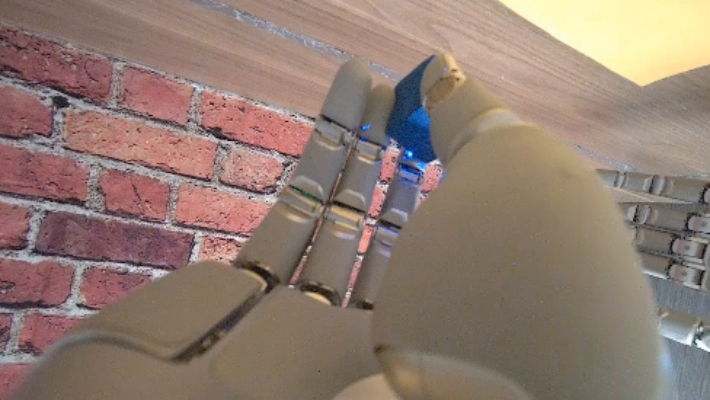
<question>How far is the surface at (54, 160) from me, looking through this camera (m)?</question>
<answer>0.513 m</answer>
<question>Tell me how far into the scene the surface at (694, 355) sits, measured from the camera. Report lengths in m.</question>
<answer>1.127 m</answer>
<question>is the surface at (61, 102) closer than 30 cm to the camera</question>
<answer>no</answer>
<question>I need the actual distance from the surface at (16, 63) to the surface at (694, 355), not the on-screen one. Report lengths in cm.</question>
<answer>209.8 cm</answer>
